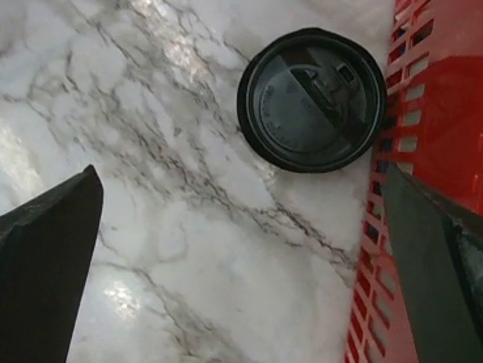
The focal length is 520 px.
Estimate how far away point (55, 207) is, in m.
0.118
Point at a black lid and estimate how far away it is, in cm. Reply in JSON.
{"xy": [312, 95], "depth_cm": 34.1}
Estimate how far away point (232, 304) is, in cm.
36.5
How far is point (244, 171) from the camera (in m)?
0.369
